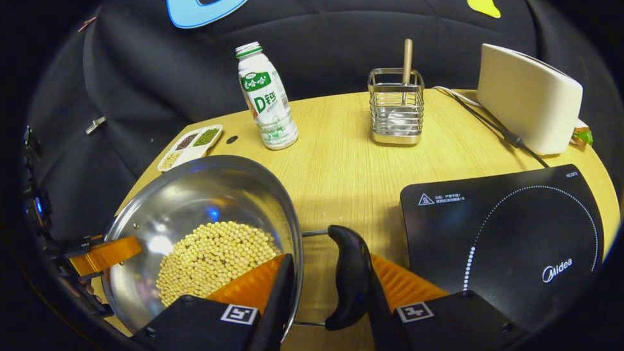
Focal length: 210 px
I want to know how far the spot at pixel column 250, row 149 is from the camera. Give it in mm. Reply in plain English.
Measured from the camera, the spot at pixel column 250, row 149 is 369 mm away.
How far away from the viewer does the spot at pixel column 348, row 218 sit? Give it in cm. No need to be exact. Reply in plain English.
From the viewpoint of this photo, the spot at pixel column 348, row 218 is 21 cm away.
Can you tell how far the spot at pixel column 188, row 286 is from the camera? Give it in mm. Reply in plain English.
The distance from the camera to the spot at pixel column 188, row 286 is 159 mm.
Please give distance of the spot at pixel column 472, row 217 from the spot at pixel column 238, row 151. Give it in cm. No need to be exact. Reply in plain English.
A straight line from the spot at pixel column 472, row 217 to the spot at pixel column 238, row 151 would be 38 cm long.
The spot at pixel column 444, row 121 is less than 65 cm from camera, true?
Yes.
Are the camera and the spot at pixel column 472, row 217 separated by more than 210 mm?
No.
